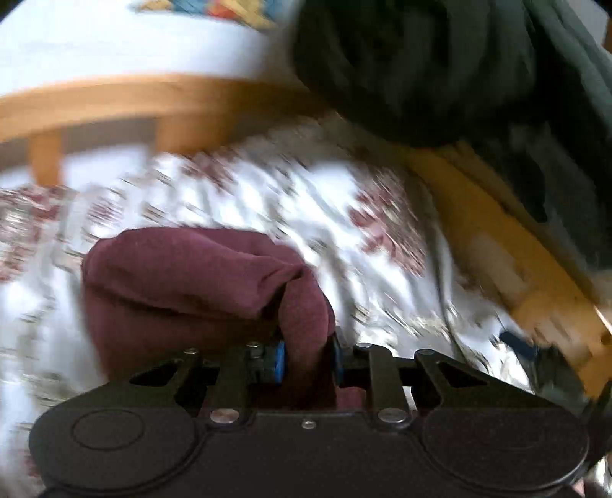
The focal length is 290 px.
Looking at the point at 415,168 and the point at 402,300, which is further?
the point at 415,168

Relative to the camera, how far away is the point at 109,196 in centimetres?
28.3

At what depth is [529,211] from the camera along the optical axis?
1.018 feet

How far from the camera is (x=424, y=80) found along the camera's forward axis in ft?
0.652

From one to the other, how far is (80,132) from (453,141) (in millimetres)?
470

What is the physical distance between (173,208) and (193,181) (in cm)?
5.0

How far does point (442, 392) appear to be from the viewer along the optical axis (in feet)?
0.219

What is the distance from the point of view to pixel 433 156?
0.434m

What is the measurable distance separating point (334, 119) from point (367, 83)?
0.190m

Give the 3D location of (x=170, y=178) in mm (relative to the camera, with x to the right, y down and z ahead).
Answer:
(-179, -113, 329)

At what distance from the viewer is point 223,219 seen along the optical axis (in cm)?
32.1

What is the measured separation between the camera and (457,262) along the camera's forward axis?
0.428 metres

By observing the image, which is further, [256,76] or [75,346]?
[256,76]

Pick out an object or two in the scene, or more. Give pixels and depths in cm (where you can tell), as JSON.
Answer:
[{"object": "dark bulky garment", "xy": [421, 69], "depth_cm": 19.0}, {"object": "maroon garment", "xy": [184, 276]}]

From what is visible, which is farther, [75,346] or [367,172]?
[367,172]

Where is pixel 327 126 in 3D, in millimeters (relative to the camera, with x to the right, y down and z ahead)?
(29, -201, 381)

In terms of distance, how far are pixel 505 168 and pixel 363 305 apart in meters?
0.279

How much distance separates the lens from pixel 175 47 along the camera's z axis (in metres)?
0.292
